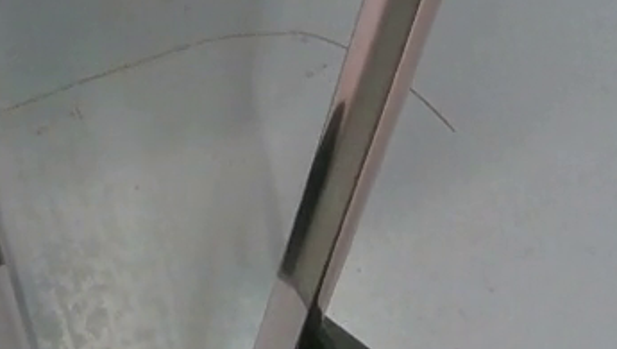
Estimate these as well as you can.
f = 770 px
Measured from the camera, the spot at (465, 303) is 17.2 cm away.
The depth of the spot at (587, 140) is 16.1 cm.
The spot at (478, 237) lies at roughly 16.5 cm from the camera.
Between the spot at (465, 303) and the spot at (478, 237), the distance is 1.6 cm.
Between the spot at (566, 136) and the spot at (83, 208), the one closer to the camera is the spot at (83, 208).
